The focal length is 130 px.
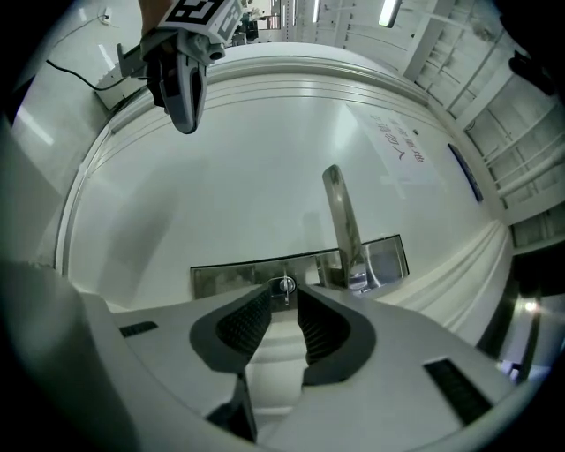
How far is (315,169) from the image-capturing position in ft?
0.72

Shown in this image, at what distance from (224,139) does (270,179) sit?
6.04 inches

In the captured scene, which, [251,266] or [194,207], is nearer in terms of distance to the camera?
[251,266]

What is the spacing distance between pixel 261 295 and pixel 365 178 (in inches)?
9.68

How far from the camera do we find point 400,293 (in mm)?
148

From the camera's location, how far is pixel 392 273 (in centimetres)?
16.2

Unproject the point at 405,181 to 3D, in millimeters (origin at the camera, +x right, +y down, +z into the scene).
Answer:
(254, -85, 217)

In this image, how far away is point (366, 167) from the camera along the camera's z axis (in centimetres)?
22.4

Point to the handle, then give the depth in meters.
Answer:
(340, 215), 0.125 meters

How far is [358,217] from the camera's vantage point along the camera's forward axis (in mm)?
192

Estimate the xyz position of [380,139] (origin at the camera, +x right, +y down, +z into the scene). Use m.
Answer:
(0.230, -0.199, 0.253)

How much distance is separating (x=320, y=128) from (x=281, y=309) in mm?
344

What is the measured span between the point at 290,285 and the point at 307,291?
0.07 metres

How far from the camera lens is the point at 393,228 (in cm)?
18.7

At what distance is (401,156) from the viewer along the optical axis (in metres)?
0.24

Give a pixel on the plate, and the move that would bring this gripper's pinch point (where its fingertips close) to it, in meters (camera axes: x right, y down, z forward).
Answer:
(230, 279), offset (-0.062, 0.021, 0.049)

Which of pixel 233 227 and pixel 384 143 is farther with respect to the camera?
pixel 384 143

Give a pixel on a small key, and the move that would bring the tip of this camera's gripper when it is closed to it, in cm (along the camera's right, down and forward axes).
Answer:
[286,286], offset (0.9, 2.6, 4.6)

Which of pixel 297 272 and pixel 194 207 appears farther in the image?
pixel 194 207

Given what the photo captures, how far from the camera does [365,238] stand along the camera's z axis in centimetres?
18.1
